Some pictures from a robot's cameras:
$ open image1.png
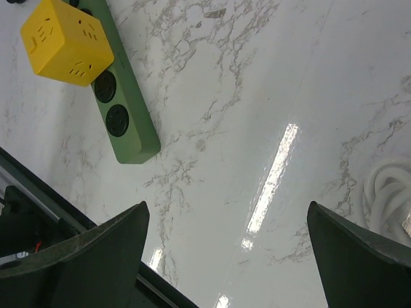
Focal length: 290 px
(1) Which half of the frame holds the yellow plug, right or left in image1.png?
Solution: left
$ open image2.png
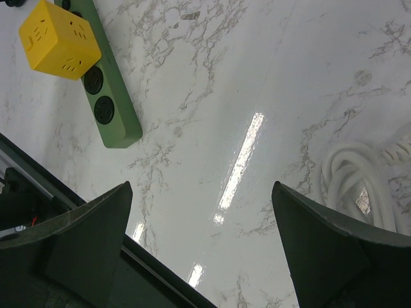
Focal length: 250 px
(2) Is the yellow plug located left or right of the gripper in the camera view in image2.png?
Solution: left
